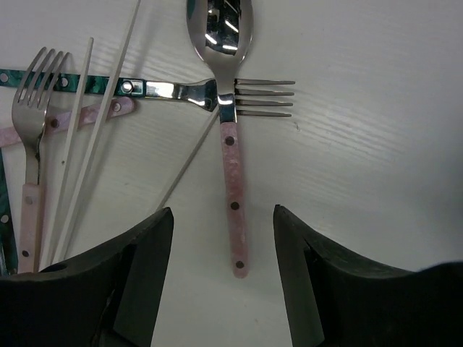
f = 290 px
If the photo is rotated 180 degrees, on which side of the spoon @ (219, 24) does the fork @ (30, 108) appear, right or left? right
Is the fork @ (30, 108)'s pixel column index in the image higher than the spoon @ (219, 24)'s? no
